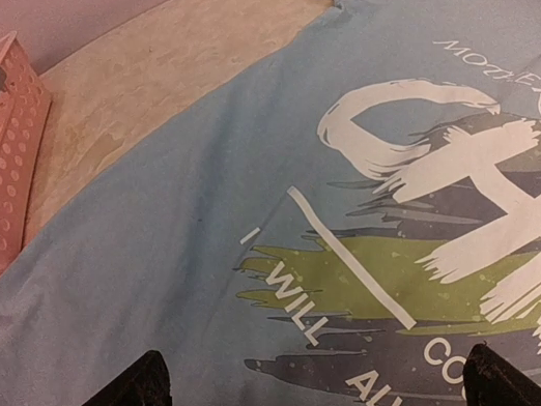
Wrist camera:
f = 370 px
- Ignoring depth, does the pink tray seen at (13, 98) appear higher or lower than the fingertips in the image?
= higher
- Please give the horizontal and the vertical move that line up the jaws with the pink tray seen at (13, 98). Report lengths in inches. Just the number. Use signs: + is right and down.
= -9.5, -2.2
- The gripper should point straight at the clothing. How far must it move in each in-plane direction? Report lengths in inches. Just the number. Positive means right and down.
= 2.4, -0.7
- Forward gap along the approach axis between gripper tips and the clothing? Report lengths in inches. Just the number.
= 4.3
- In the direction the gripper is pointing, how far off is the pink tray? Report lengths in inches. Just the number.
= 6.8
